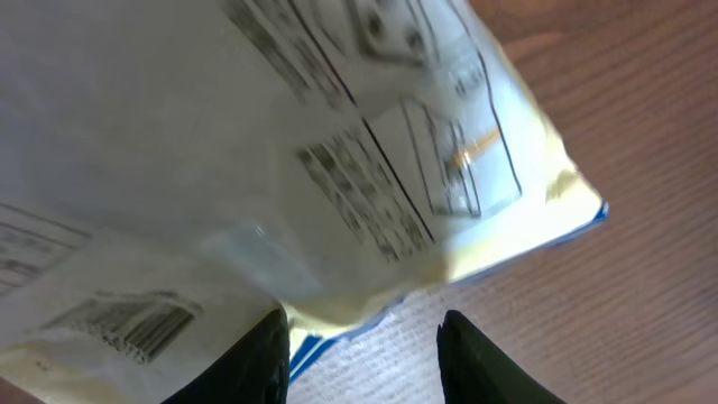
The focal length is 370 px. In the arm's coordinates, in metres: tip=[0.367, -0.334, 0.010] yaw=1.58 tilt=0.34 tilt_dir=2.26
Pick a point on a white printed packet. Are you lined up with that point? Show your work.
White printed packet: pixel (293, 153)
Spot straight below the gripper: (341, 294)
Gap right in the picture: about -0.014 m
Gap up in the picture: about 0.044 m
Picture right, in the arm's axes = (cos(yaw), sin(yaw)) = (cos(1.58), sin(1.58)) = (-0.009, 1.000)
Picture up, in the arm's axes = (-sin(yaw), cos(yaw)) = (-1.000, -0.009)
Move = gap right * picture right + gap up * picture up = -0.014 * (-0.009, 1.000) + 0.044 * (-1.000, -0.009) = (-0.044, -0.014) m
New position = tip + move = (0.367, -0.334) + (-0.044, -0.014) = (0.323, -0.348) m
Length of the move = sqrt((-0.044)^2 + (-0.014)^2) = 0.046 m
Lined up (within 0.02 m)? 0.046 >= 0.02, so no
